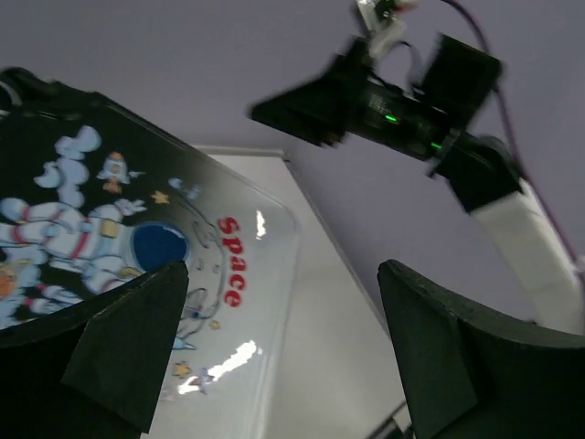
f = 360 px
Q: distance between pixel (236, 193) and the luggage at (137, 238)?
approx. 14.9 cm
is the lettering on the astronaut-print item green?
No, the lettering is red.
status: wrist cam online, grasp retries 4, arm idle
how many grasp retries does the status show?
4 retries
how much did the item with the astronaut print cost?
Can't tell its price from the photo.
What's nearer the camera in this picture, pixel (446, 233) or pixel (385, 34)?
pixel (385, 34)
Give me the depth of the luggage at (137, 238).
approx. 37.6 cm
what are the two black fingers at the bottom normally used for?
gripping objects
